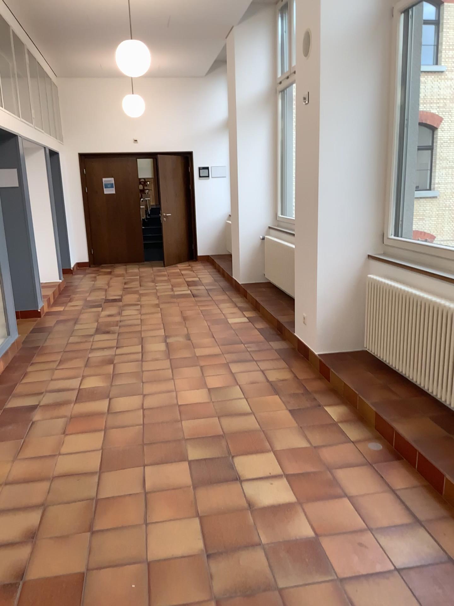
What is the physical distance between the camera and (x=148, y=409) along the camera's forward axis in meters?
3.57

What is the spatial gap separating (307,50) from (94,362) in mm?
3188

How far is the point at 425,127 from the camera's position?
3.97 meters

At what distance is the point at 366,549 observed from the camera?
7.11ft

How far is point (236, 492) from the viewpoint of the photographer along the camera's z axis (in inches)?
102

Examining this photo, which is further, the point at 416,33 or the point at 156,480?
the point at 416,33

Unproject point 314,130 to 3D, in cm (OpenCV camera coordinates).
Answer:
(70, -131, 396)

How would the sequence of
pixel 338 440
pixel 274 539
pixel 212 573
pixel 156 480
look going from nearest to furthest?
pixel 212 573
pixel 274 539
pixel 156 480
pixel 338 440

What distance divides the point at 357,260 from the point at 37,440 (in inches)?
108

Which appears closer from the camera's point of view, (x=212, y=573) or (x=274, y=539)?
(x=212, y=573)

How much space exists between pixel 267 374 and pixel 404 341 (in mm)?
1203

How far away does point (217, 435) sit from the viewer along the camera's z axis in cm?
318

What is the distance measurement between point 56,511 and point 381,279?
2629 millimetres

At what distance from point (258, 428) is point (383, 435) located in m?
0.78

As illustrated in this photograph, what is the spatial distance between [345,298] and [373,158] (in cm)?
113

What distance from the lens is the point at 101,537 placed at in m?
2.28

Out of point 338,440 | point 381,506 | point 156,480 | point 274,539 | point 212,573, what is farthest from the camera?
point 338,440

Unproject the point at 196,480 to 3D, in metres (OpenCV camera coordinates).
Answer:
(-0.16, 0.99, 2.71)

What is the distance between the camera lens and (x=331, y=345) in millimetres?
4336

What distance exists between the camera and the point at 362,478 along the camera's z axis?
270 cm

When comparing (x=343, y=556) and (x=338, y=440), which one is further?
(x=338, y=440)

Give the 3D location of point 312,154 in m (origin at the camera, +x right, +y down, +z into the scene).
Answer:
(0.69, -1.14, 4.03)

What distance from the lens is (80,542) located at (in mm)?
2256
